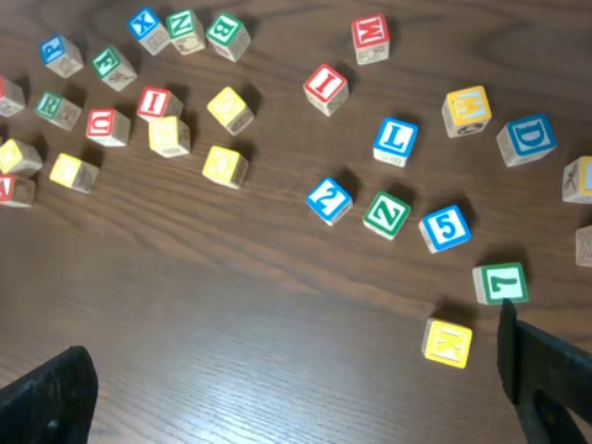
In camera coordinates, the lone yellow cube at (449, 342) has a depth of 313 mm.
The distance from the camera to pixel (160, 263) minus the distance to pixel (535, 355) comes out to 321 mm.
Of pixel (575, 317) and pixel (185, 334), the shallower in depth is pixel (575, 317).
Comparing how far pixel (143, 189) and pixel (315, 364) are from the camera, the farther is pixel (143, 189).
